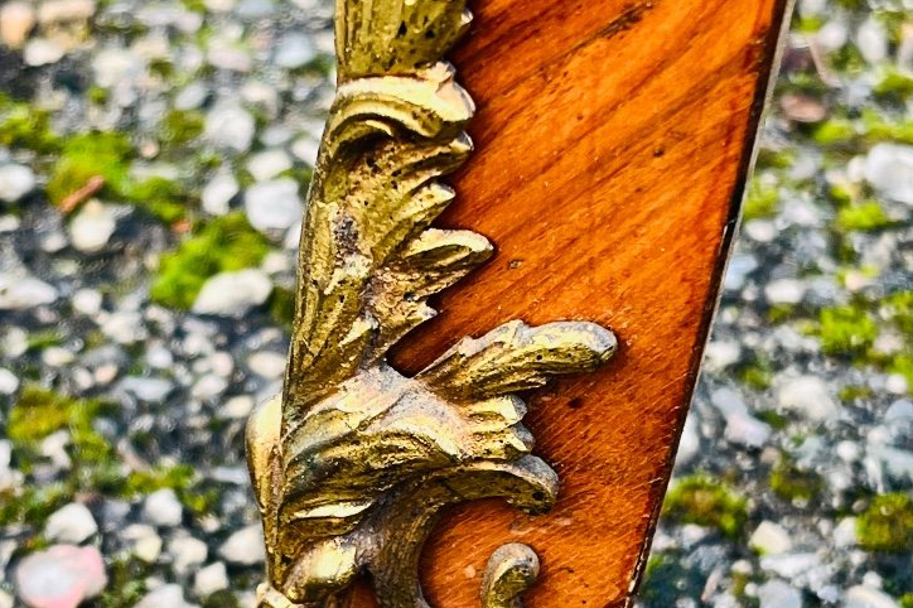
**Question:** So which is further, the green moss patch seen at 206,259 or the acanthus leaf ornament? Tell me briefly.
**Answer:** That would be the green moss patch.

